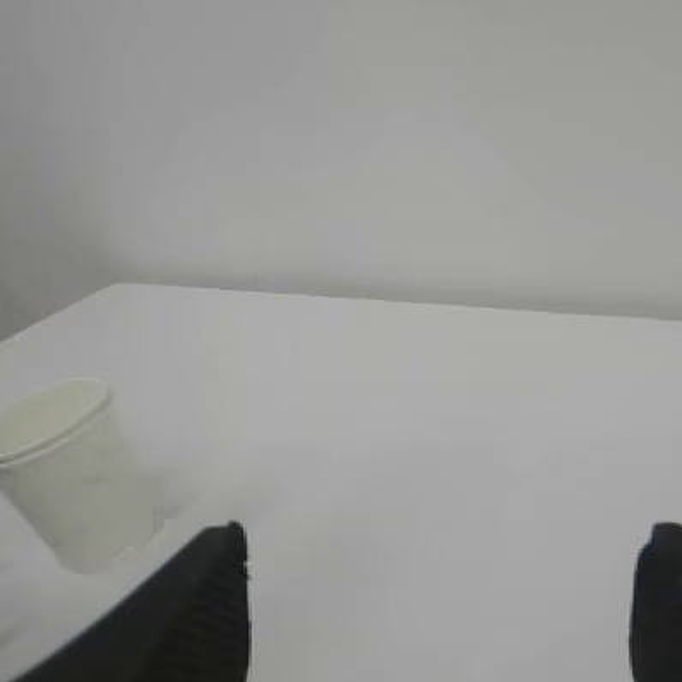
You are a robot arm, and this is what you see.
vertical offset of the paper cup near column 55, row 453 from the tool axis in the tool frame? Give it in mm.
It's 126 millimeters down.
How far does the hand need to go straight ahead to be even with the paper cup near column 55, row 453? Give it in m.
That'd be 0.257 meters.
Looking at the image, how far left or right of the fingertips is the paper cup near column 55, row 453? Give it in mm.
I'd say 176 millimeters to the left.
